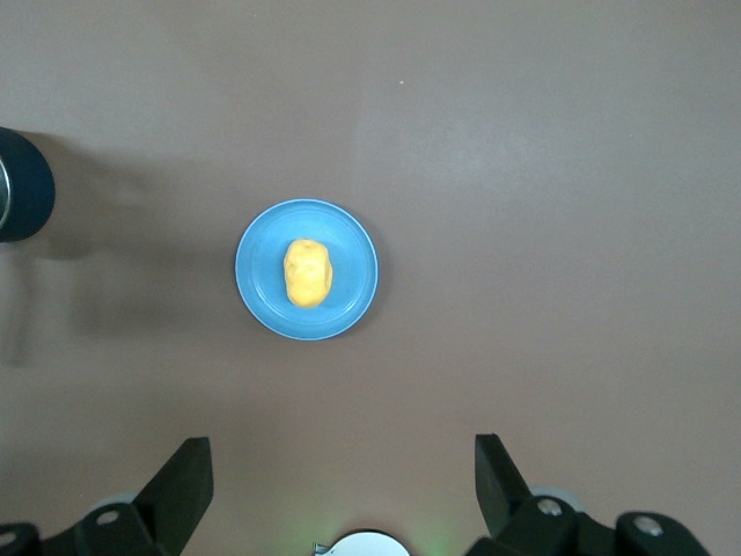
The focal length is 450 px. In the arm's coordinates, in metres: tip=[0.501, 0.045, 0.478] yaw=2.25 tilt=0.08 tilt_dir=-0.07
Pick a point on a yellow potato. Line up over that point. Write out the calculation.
Yellow potato: at (307, 265)
Where the gripper would land: (380, 263)
Gap right in the picture ≈ -0.094 m
Gap up in the picture ≈ 0.004 m
Picture right, in the arm's axes = (cos(yaw), sin(yaw)) = (cos(2.25), sin(2.25)) = (-0.628, 0.778)
Picture up, in the arm's axes = (-sin(yaw), cos(yaw)) = (-0.778, -0.628)
Move = gap right × picture right + gap up × picture up = -0.094 × (-0.628, 0.778) + 0.004 × (-0.778, -0.628) = (0.056, -0.076) m
Goal = tip + move = (0.501, 0.045) + (0.056, -0.076) = (0.557, -0.031) m
Distance to move = √(0.056² + (-0.076)²) = 0.094 m
Already lined up (within 0.02 m)? 0.094 ≥ 0.02, so no
